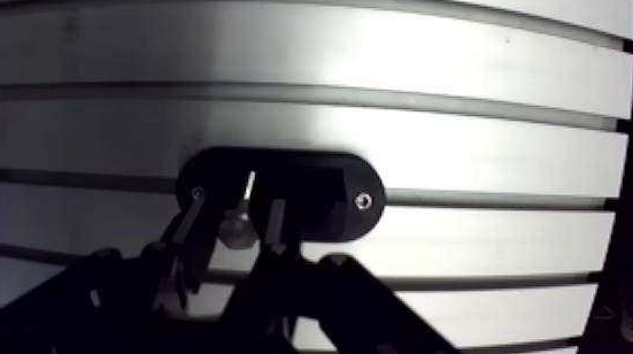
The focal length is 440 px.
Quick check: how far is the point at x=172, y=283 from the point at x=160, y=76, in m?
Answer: 0.123 m
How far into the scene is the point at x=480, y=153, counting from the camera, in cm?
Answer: 22.3 cm
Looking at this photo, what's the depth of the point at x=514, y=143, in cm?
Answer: 22.2 cm
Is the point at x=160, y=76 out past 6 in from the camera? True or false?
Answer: true
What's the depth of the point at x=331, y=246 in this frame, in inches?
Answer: 9.1 in
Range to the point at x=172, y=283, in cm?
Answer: 12.5 cm
